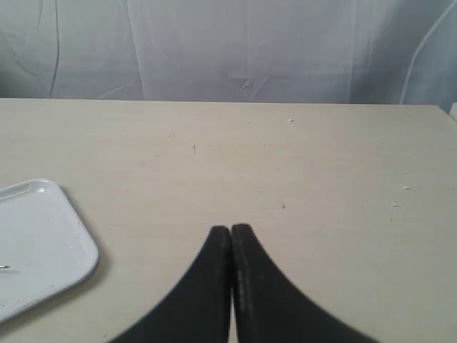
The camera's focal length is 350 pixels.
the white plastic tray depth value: 35.5 cm
